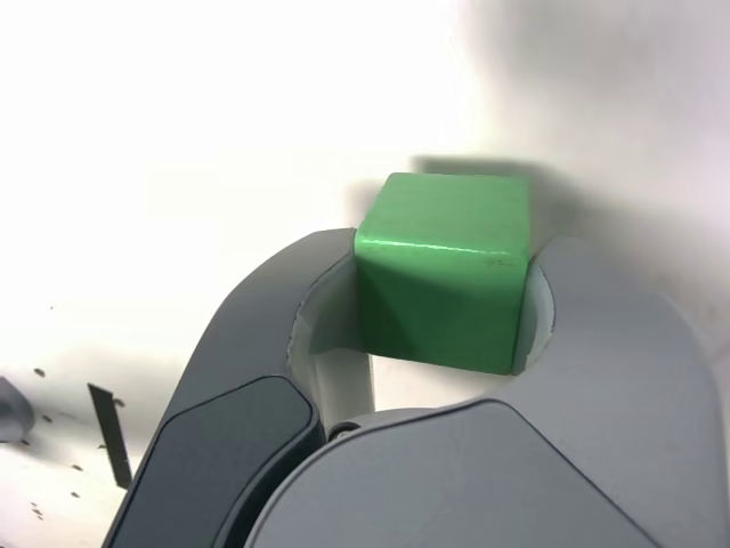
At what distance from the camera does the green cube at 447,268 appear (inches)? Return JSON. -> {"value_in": 3.9}
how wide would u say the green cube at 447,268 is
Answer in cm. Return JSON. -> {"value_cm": 3.8}
